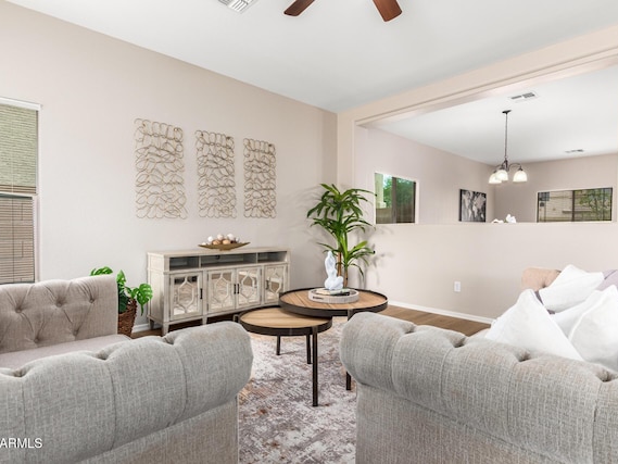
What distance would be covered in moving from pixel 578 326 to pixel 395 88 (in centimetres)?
393

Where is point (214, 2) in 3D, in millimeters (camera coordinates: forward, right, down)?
(2777, -739, -1796)

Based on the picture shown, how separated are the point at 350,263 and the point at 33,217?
365cm

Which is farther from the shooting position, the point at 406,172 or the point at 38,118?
the point at 406,172

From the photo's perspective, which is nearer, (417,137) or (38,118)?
(38,118)

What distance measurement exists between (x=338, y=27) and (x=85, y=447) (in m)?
3.32

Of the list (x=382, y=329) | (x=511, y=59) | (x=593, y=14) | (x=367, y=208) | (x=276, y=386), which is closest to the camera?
(x=382, y=329)

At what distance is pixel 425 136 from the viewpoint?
6.31 metres

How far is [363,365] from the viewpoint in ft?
3.47

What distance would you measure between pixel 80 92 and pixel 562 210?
922 cm

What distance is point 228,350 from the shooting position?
995 mm

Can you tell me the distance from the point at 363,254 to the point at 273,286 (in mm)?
1516

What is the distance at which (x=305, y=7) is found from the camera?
251cm

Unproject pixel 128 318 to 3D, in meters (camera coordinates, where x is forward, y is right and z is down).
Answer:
(3.00, -1.52, 0.74)

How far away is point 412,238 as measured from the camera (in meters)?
4.67

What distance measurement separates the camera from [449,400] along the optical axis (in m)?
0.85

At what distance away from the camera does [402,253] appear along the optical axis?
4.76m

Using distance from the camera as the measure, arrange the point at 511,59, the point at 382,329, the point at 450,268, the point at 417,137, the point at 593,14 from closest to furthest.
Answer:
1. the point at 382,329
2. the point at 593,14
3. the point at 511,59
4. the point at 450,268
5. the point at 417,137

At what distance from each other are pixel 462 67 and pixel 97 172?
3.80 meters

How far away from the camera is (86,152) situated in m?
3.18

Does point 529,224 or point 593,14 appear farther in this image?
point 529,224

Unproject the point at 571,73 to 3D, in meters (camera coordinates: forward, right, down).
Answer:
(3.29, 2.47, -1.49)

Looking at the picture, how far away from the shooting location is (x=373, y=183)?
18.9 feet
